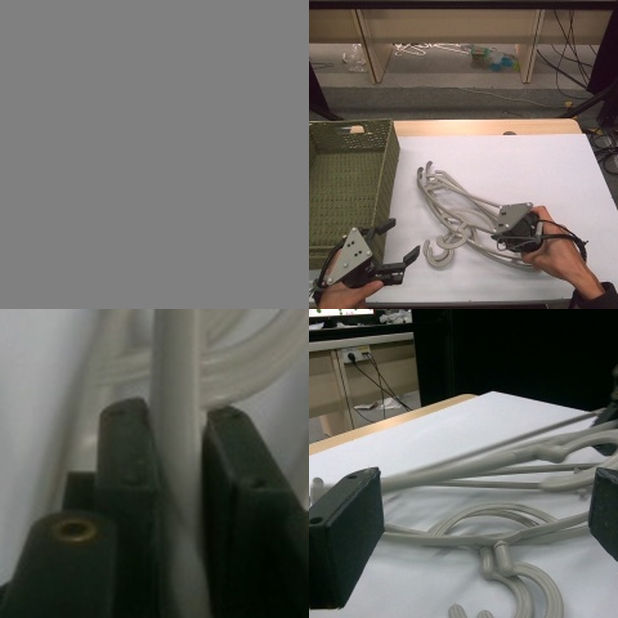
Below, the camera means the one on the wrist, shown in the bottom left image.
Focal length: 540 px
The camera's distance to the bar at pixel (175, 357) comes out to 9.9 cm.
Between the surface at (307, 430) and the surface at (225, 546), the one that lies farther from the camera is the surface at (307, 430).
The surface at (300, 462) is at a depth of 22.2 cm.
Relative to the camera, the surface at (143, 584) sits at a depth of 8.0 cm.
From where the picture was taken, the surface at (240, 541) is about 8.0 cm away.
